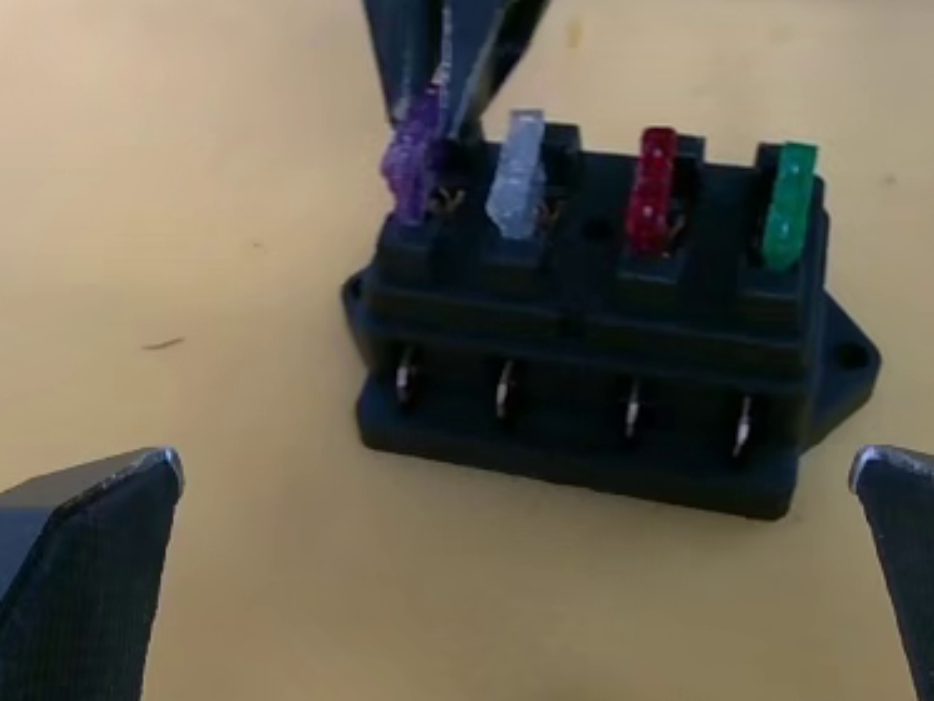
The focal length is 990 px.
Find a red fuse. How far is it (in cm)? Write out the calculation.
Position in the image: (656, 167)
Edges: (646, 255), (655, 130)
Span in the image = sqrt((655 - 646)^2 + (255 - 130)^2) = 125 px
Actual span ≈ 1.7 cm
Distance from the camera = focal length * actual span / span in the image = 990 * 1.7 / 125 = 13.5 cm
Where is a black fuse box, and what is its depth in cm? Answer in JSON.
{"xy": [561, 355], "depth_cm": 13.2}
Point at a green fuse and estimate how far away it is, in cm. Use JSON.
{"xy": [794, 164], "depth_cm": 12.6}
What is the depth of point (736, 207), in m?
0.134
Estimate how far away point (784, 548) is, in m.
0.138
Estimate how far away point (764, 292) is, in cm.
12.1
